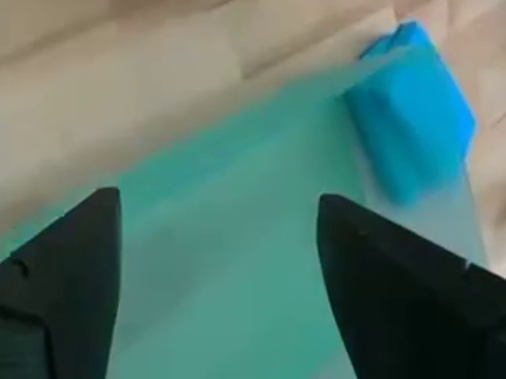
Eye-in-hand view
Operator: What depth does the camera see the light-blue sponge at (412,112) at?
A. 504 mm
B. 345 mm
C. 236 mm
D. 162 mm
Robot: B. 345 mm
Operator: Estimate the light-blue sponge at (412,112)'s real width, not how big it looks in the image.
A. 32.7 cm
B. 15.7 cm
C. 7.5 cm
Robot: C. 7.5 cm
